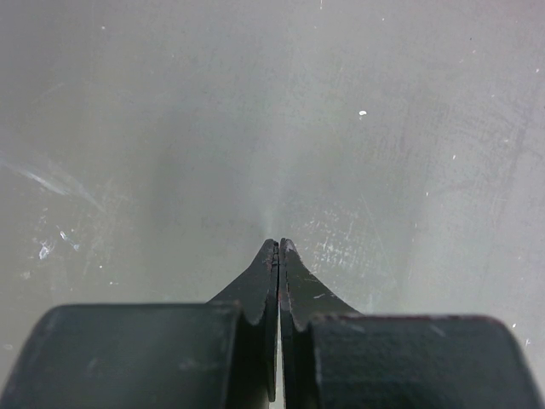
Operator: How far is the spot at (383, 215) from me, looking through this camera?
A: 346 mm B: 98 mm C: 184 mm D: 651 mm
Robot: C
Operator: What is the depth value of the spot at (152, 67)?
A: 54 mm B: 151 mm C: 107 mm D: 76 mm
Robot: B
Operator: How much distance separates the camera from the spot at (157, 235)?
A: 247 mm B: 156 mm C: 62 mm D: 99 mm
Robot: B
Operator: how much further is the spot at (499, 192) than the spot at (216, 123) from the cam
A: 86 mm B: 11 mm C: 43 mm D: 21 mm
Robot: C
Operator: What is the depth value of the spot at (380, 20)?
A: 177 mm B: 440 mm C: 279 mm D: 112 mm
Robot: A
